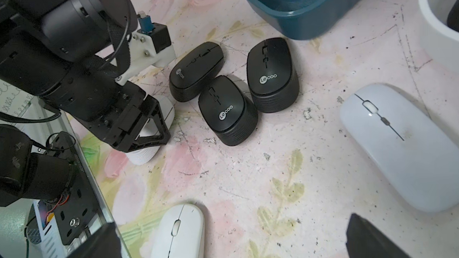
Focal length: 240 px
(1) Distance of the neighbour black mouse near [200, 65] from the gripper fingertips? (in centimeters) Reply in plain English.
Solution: It measures 26.7cm.
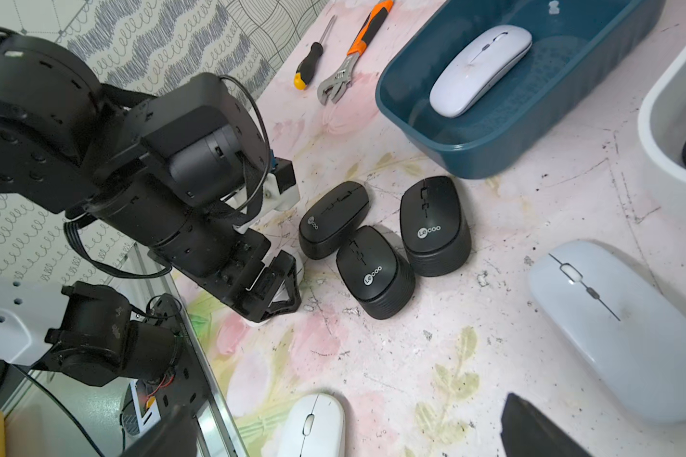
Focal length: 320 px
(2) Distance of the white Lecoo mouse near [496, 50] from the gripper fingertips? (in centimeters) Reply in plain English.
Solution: It measures 35.8cm.
